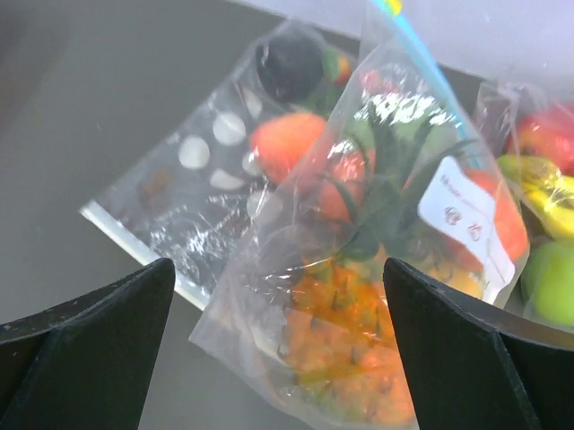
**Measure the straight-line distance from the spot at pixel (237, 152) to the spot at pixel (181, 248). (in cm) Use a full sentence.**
A straight line from the spot at pixel (237, 152) to the spot at pixel (181, 248) would be 9.3 cm long.

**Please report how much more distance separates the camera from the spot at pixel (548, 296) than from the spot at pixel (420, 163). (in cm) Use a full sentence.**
With the spot at pixel (420, 163) set to zero depth, the spot at pixel (548, 296) sits at 9.6 cm.

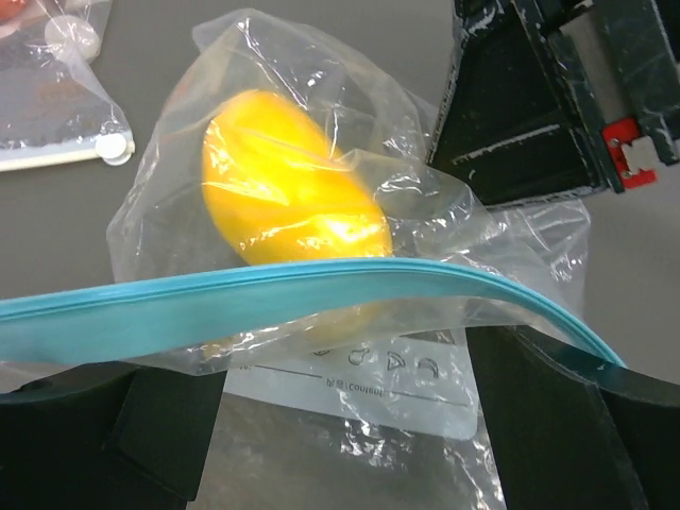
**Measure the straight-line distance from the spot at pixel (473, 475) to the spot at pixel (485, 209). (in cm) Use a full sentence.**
A straight line from the spot at pixel (473, 475) to the spot at pixel (485, 209) would be 11.0 cm long.

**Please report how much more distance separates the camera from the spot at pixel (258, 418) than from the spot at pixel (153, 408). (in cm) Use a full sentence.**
With the spot at pixel (153, 408) set to zero depth, the spot at pixel (258, 418) sits at 8.9 cm.

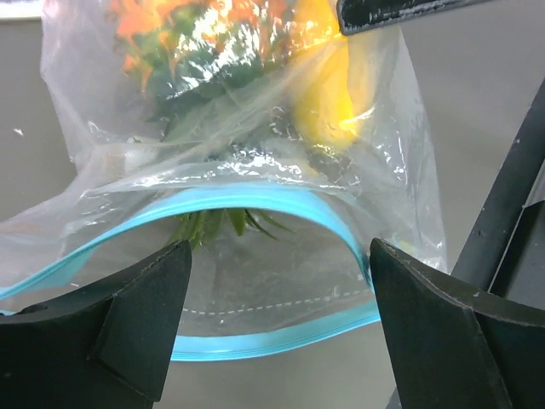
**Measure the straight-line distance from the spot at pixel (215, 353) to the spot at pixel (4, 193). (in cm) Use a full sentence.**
A straight line from the spot at pixel (215, 353) to the spot at pixel (4, 193) would be 16.9 cm long.

